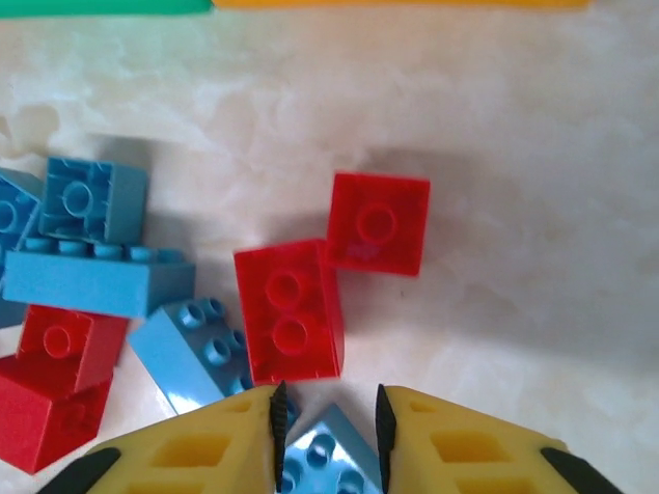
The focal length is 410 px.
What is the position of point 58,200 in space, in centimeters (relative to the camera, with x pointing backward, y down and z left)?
(-16.3, -1.9, 10.9)

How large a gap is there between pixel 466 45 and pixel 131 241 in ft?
0.501

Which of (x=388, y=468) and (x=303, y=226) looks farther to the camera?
(x=303, y=226)

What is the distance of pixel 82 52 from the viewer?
0.609 ft

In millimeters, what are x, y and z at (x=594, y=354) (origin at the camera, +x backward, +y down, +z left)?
(-141, 37, -92)

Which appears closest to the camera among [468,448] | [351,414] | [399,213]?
[468,448]

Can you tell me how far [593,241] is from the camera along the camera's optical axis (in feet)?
0.463

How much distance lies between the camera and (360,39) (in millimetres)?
159

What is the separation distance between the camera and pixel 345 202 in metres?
0.137

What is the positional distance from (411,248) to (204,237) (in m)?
0.089

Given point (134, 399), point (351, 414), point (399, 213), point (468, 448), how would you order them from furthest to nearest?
point (134, 399), point (351, 414), point (399, 213), point (468, 448)

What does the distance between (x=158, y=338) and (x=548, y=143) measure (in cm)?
15.4

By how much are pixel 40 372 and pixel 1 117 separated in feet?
0.410

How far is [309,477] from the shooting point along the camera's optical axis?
5.57 inches

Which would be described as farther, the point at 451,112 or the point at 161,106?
the point at 161,106

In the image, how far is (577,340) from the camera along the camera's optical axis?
0.142 m

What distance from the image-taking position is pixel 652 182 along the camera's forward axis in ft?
0.450

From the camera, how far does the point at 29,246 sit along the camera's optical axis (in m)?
0.157

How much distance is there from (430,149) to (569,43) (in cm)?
6.0

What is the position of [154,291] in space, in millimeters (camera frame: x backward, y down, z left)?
(-147, 16, 64)

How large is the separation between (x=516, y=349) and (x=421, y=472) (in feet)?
0.344

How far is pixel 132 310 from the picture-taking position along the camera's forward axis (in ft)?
0.472

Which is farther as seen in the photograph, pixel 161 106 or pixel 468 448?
pixel 161 106
